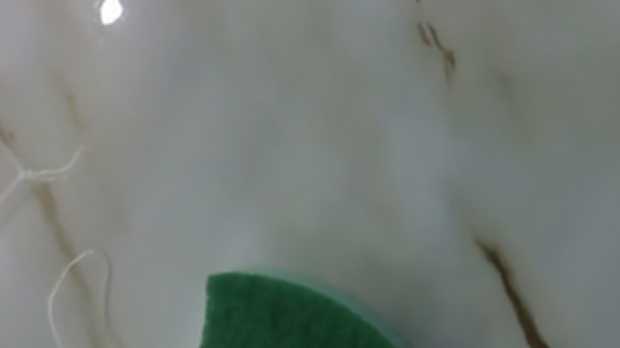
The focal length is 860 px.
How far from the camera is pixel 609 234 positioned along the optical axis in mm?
322

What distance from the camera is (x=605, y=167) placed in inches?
12.68

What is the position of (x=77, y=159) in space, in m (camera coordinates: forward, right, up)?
(0.353, -0.091, 0.006)

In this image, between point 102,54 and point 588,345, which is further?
point 102,54

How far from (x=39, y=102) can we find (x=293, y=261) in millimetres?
120

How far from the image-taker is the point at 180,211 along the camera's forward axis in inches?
13.65

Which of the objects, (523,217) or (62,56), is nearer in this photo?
(523,217)

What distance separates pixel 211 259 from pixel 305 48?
0.296ft

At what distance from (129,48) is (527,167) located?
0.538 feet

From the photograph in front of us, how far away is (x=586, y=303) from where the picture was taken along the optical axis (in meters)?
0.323

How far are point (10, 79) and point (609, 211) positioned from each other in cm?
24.1

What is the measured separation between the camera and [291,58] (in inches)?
13.43

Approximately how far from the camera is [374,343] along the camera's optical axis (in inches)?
12.06

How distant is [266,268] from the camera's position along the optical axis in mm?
341

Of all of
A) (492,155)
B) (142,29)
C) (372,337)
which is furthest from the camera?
(142,29)

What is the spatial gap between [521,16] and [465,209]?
0.257 feet

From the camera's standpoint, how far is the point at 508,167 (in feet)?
1.075

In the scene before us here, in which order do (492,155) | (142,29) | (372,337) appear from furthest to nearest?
(142,29) > (492,155) > (372,337)

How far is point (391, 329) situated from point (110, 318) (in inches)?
4.34

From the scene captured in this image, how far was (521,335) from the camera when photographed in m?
0.326

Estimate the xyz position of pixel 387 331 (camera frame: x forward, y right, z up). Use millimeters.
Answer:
(330, 30, -60)

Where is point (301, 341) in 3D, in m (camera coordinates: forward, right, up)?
(0.308, -0.003, -0.059)

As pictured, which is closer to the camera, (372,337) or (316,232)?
(372,337)
